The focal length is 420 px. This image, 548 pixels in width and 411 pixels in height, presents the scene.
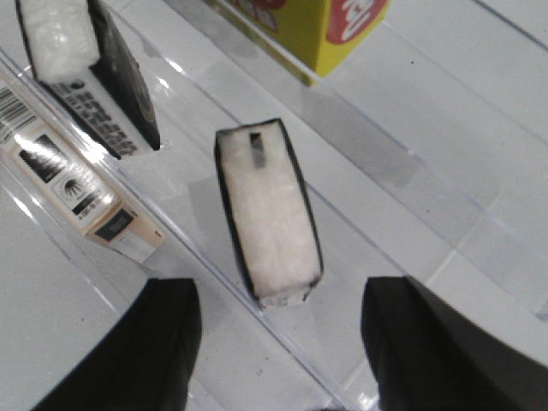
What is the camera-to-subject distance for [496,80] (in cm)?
31.8

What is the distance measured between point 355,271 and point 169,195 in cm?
13.2

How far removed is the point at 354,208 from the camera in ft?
0.935

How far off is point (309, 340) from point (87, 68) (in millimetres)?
193

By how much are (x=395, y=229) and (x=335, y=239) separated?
4.1cm

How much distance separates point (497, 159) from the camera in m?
0.298

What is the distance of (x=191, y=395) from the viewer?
0.248 metres

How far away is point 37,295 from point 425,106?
29.1cm

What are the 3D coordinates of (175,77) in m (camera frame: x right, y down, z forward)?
(-0.070, -0.087, 0.312)

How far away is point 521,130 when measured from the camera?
1.002 feet

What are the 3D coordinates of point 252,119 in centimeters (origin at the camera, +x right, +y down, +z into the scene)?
(-1.4, -5.5, 30.3)

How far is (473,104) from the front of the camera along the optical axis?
311 millimetres

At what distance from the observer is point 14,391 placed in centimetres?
24.7

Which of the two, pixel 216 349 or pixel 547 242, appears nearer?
pixel 216 349

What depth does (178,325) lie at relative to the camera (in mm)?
94

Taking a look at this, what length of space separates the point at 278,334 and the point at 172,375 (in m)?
0.181

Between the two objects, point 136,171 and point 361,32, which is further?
point 136,171

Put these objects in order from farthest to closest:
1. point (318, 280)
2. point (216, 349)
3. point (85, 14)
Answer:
point (216, 349)
point (85, 14)
point (318, 280)

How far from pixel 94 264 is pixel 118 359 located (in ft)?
0.670

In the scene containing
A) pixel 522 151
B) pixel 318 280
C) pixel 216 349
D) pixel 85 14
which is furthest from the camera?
pixel 522 151

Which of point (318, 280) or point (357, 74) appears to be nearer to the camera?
point (318, 280)

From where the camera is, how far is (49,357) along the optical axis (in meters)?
0.253

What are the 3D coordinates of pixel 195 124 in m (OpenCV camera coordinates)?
(-0.054, -0.050, 0.300)
